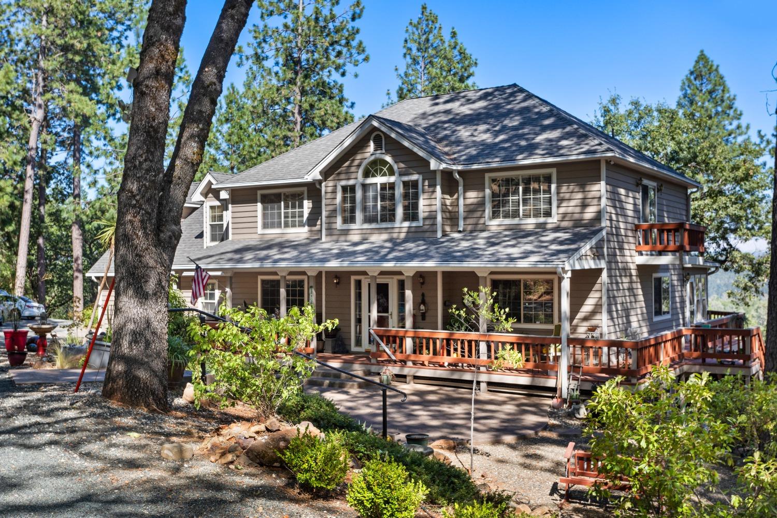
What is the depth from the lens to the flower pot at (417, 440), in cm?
839.1
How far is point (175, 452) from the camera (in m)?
6.38
